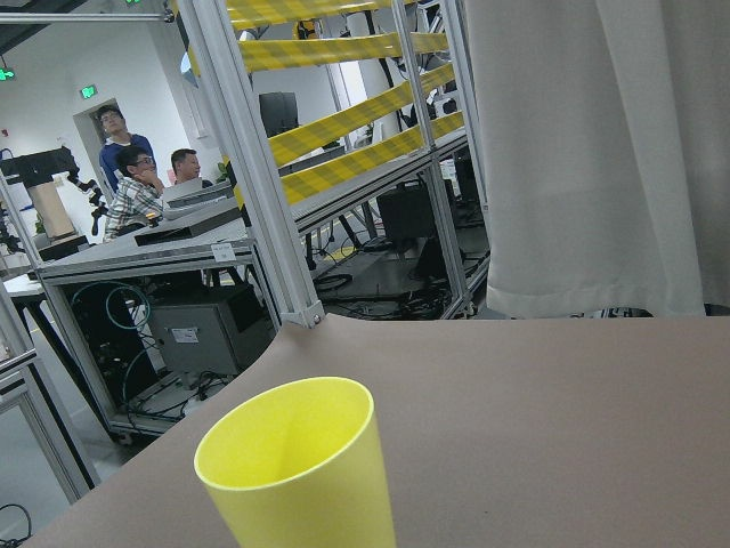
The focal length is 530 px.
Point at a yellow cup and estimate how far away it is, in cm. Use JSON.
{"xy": [257, 465], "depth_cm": 25.4}
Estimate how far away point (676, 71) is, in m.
0.834
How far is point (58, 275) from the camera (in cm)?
195.4
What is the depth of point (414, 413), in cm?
37.0
